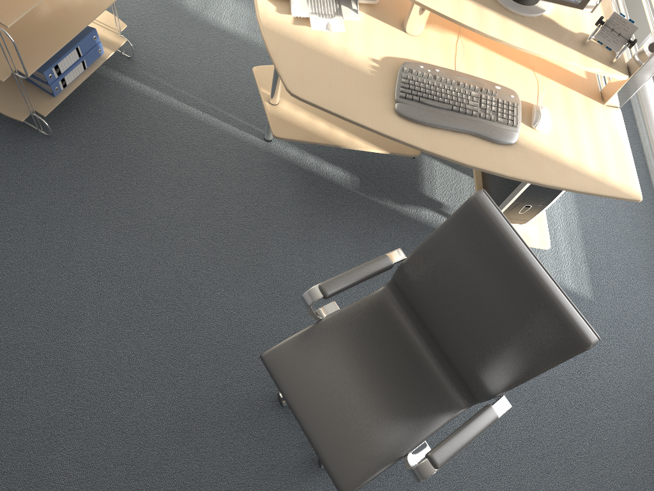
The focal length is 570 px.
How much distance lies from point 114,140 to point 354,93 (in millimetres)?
1207

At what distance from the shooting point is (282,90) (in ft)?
8.23

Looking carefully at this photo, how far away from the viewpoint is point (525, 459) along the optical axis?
2301 millimetres

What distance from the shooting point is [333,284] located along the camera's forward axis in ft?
5.30

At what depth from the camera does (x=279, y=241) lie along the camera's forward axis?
8.23 ft

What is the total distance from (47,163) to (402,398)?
71.2 inches

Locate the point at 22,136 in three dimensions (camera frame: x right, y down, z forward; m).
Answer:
(-1.34, -0.48, 2.49)

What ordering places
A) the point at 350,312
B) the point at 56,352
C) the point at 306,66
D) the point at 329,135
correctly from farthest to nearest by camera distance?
the point at 329,135 → the point at 56,352 → the point at 306,66 → the point at 350,312

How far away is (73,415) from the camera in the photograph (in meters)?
2.06

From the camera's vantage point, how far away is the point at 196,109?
8.93ft

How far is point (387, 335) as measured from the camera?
188cm

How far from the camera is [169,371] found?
86.1 inches

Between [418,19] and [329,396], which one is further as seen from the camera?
[418,19]

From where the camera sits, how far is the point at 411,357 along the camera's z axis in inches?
73.6

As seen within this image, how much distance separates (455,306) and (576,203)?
160 cm

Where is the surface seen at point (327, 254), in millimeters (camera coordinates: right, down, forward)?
(4, 38, 2525)

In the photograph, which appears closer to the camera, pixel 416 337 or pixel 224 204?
pixel 416 337

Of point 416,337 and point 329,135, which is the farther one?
point 329,135

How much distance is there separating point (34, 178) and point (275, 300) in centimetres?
115

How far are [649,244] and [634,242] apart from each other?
0.28 feet

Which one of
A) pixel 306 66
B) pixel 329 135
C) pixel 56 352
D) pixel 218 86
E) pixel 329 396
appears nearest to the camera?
pixel 329 396

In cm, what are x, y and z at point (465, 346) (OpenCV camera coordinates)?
(41, 30, 166)

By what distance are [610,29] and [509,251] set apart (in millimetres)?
1093
